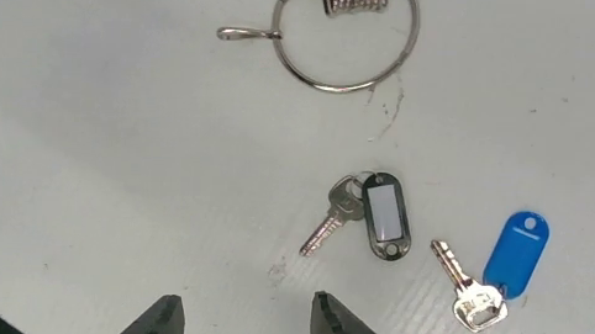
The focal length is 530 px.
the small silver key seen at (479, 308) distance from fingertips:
180 millimeters
